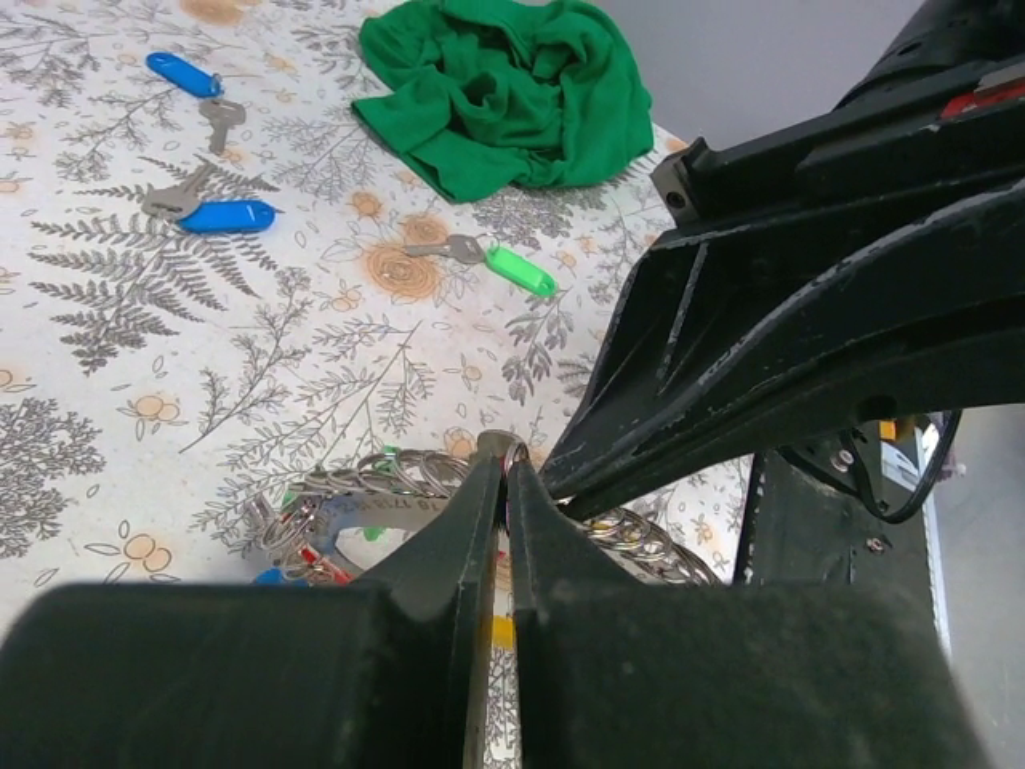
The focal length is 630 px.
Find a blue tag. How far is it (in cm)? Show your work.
Pixel: (172, 68)
Edge pixels: (149, 55), (218, 94)
Size in the image = √((218 − 149)² + (94 − 55)²) = 79 px
True size ≈ 4.7 cm
Distance from the camera = focal length × true size / size in the image = 630 × 4.7 / 79 = 37.5 cm
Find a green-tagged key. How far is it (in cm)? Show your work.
Pixel: (506, 263)
Edge pixels: (488, 253), (556, 291)
Size in the image = √((556 − 488)² + (291 − 253)²) = 78 px
True size ≈ 4.9 cm
Distance from the camera = focal length × true size / size in the image = 630 × 4.9 / 78 = 39.6 cm
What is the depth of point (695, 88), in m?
0.626
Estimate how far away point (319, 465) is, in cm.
26.5
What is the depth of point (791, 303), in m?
0.130
